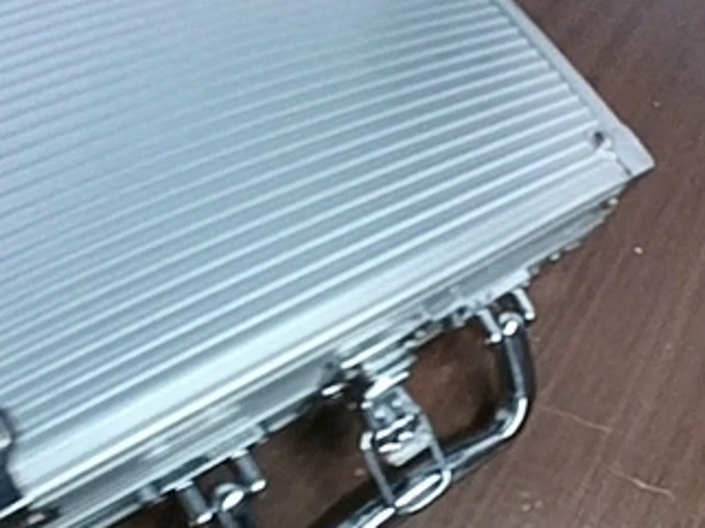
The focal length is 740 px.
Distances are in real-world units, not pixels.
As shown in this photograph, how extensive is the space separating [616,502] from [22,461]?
0.180 meters

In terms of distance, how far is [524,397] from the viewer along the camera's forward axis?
0.681 ft

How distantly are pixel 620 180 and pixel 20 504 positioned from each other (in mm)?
168

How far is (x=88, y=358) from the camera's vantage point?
128 mm

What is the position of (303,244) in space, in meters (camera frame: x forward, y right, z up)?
(0.155, -0.010, 0.004)

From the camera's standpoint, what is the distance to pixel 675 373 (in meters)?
0.252

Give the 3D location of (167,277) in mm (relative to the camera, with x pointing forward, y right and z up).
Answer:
(142, -36, -2)

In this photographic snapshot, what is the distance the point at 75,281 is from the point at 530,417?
0.486ft

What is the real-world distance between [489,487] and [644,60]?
25.0cm

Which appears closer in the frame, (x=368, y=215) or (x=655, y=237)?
(x=368, y=215)

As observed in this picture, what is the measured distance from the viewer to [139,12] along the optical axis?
0.175 m

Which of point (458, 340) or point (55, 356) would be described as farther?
point (458, 340)

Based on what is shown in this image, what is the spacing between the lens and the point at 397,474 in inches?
7.09

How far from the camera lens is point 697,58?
0.373 meters

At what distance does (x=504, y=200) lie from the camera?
0.590 ft

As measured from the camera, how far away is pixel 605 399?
23.6cm

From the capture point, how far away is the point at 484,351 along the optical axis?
0.758 feet

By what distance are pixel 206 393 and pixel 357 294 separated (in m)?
0.039

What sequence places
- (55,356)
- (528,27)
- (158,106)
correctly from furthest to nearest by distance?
(528,27) > (158,106) > (55,356)

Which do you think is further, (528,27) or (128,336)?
(528,27)

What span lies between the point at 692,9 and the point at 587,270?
246mm

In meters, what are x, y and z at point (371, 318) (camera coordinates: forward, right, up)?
(0.152, 0.004, -0.011)

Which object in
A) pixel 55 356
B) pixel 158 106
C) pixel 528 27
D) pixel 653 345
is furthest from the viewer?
pixel 653 345
